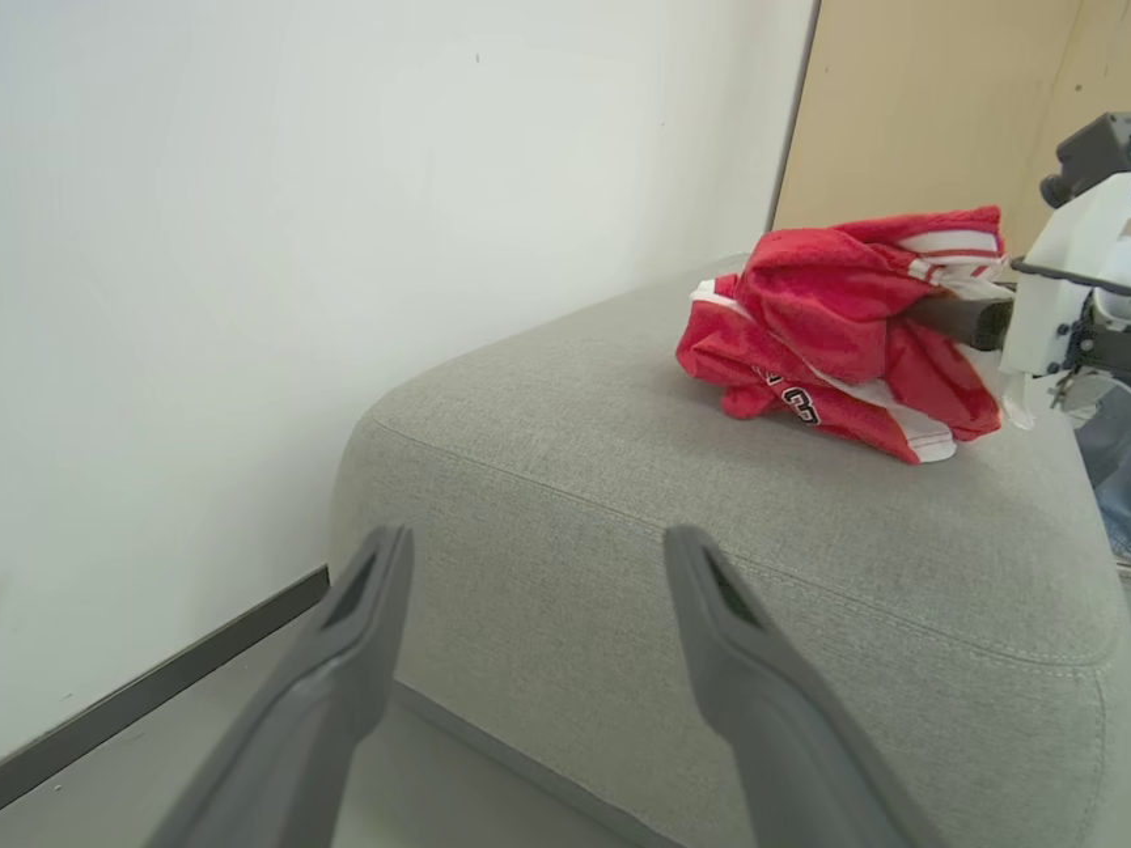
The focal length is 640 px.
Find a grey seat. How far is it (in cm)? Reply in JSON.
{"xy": [762, 525], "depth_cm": 38.3}
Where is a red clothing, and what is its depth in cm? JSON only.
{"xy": [827, 316], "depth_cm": 40.0}
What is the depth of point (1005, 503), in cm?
39.7
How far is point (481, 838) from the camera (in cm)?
54.5
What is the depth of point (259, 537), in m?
0.709
